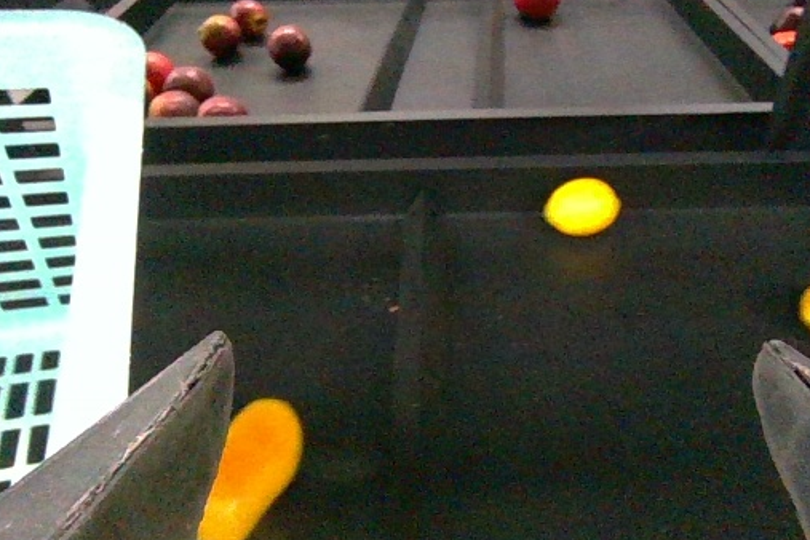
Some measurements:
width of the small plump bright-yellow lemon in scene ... 9.2 centimetres.
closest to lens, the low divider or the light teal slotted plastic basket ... The light teal slotted plastic basket.
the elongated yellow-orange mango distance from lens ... 44.3 centimetres.
